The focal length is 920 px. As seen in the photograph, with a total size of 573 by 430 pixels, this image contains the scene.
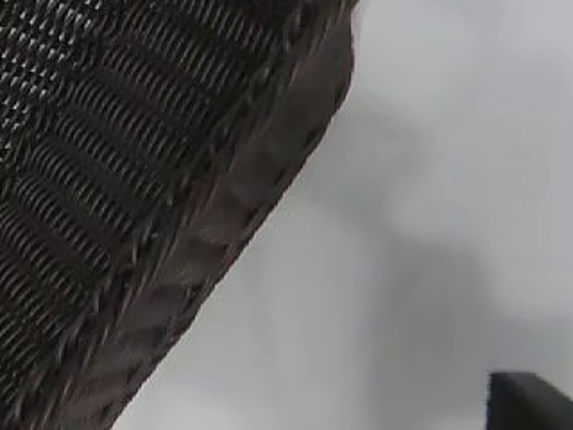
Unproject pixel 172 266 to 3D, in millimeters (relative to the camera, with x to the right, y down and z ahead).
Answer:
(-36, 16, 284)

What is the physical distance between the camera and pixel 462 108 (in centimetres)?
34.7

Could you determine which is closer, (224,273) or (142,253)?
(142,253)

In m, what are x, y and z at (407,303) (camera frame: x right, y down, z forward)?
(0.044, 0.032, 0.335)

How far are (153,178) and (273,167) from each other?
77 mm

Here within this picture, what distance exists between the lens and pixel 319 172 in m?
0.364

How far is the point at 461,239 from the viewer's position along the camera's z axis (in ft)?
1.094

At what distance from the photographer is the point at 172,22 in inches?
15.75

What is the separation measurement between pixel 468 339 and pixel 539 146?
73 millimetres

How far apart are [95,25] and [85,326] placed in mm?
185

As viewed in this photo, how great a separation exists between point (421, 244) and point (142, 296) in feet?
0.373

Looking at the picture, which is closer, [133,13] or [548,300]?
[548,300]

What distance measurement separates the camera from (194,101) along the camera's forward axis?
384 mm

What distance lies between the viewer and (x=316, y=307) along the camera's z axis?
34.9cm

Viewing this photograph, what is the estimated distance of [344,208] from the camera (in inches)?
14.01

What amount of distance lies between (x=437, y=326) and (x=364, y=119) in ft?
0.290

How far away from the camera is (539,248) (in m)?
0.321

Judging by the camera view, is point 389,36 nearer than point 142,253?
No

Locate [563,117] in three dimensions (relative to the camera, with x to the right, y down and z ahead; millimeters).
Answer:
(98, -35, 332)

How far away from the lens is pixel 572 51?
0.338 metres

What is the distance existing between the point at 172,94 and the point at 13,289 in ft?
0.368
